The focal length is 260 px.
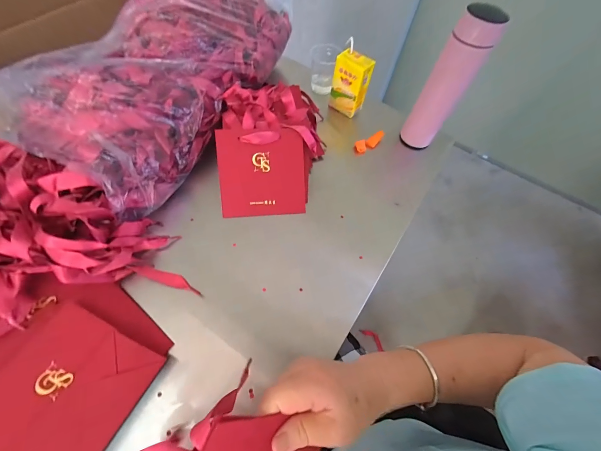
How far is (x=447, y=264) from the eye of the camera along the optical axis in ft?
4.059

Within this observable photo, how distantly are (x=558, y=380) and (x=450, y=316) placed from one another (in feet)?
3.573

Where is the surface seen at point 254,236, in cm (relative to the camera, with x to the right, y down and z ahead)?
(-17.8, 4.2, 98.2)

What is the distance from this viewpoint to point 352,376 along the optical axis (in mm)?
230

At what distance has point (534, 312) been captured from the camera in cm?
118.3

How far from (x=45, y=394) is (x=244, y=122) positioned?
420 millimetres

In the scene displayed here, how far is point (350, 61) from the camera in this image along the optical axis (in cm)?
47.9

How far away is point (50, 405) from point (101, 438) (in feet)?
0.212

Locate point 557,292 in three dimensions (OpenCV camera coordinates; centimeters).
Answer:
(132.5, 34.7, 131.9)

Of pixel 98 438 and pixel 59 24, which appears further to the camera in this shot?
pixel 59 24

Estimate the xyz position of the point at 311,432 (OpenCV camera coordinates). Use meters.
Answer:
(0.009, 0.169, 0.209)

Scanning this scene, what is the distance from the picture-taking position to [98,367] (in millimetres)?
287

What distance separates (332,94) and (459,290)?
3.594 feet

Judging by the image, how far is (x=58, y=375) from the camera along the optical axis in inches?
11.20

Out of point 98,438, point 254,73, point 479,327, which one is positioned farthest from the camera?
point 479,327

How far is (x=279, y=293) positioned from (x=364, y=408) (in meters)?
0.765

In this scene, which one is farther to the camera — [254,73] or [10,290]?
[254,73]

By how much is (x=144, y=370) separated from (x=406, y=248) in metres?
1.141

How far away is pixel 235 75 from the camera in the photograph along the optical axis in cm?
49.4

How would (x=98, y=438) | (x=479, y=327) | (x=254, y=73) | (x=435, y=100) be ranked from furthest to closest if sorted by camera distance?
(x=479, y=327) → (x=254, y=73) → (x=435, y=100) → (x=98, y=438)

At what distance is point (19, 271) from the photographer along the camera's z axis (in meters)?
0.318

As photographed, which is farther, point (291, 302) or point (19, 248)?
point (291, 302)

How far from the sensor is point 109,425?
27.6 cm
